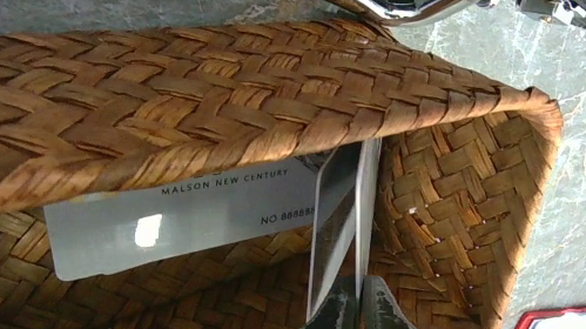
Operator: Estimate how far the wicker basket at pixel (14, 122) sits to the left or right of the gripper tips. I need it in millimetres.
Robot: 54 to the left
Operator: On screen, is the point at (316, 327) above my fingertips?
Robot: no
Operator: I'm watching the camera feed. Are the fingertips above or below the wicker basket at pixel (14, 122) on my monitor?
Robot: below
